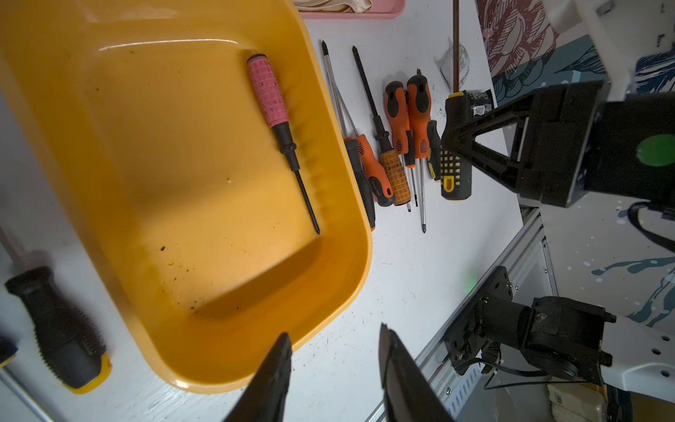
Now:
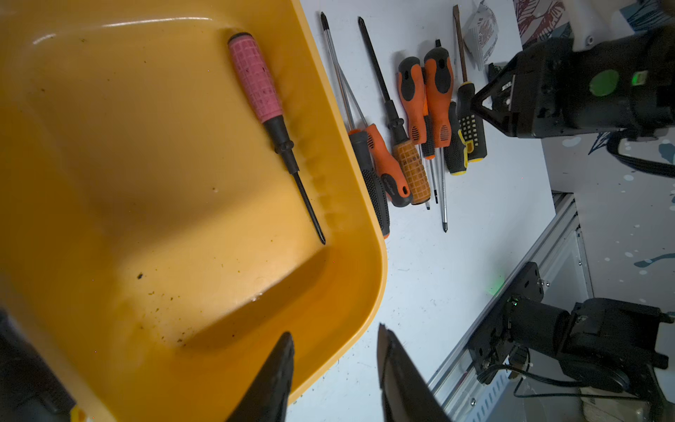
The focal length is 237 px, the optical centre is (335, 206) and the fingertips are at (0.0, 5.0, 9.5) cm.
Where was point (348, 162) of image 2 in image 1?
[342, 161]
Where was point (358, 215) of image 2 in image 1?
[349, 206]
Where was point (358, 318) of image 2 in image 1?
[343, 296]
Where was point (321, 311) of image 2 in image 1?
[314, 289]
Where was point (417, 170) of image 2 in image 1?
[399, 175]
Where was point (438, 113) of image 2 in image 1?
[418, 129]
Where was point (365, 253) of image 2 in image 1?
[353, 239]
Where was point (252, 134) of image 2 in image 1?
[262, 136]
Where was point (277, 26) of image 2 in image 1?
[288, 50]
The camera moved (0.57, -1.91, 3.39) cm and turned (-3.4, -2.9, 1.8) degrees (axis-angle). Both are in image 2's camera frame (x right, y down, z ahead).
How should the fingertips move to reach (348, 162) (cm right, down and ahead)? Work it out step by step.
In image 1: (342, 161)
Lens distortion: small
With the camera's turn undone = (342, 161) rotated by (3.4, 2.9, -1.8) degrees = (353, 146)
Shift in y = 146 - 162 = -16 px
Pixels from centre = 146 - 206 = -60 px
Depth = (focal length × move down - pixels from centre × move ahead) / shift = (237 × (-1.91) - (-60) × 3.39) / (-16) = (-452.67 - (-203.4)) / (-16) = -249.27 / (-16) = 15.6 cm
Right of the camera ≈ 0.9 cm
Down from the camera ≈ -2.7 cm
From the fingertips = (right, down, depth) - fingertips = (0.9, -2.7, 15.6) - (0.0, 5.0, 9.5) = (0.9, -7.7, 6.1) cm
Would closing now pinch that exact spot? no
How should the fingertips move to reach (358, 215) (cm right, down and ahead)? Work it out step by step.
In image 1: (349, 206)
Lens distortion: small
With the camera's turn undone = (349, 206) rotated by (3.4, 2.9, -1.8) degrees = (361, 191)
Shift in y = 191 - 215 = -24 px
Pixels from centre = 191 - 206 = -15 px
Depth = (focal length × move down - pixels from centre × move ahead) / shift = (237 × (-1.91) - (-15) × 3.39) / (-24) = (-452.67 - (-50.85)) / (-24) = -401.82 / (-24) = 16.7 cm
Right of the camera = (x - centre x) × depth / focal length = (358 - 335) × 16.7 / 237 = 1.6 cm
Down from the camera = (y - centre y) × depth / focal length = (215 - 206) × 16.7 / 237 = 0.6 cm
From the fingertips = (right, down, depth) - fingertips = (1.6, 0.6, 16.7) - (0.0, 5.0, 9.5) = (1.6, -4.4, 7.2) cm
Would closing now pinch that exact spot? no
